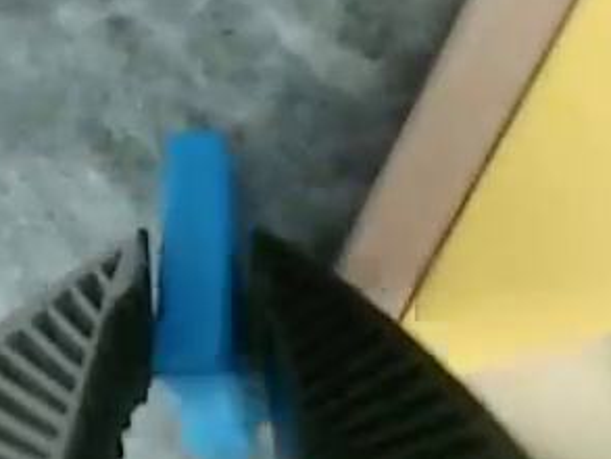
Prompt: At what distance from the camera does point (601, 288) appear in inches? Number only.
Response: 4.7

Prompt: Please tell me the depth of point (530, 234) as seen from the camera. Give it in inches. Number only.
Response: 4.6

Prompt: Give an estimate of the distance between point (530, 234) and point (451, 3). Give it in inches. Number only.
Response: 1.1

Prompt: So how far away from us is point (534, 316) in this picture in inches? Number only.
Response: 4.7

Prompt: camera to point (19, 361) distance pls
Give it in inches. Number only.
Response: 3.9

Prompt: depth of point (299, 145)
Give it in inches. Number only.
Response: 4.7

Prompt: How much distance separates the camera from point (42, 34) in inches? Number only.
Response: 4.5

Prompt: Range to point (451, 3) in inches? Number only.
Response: 4.4

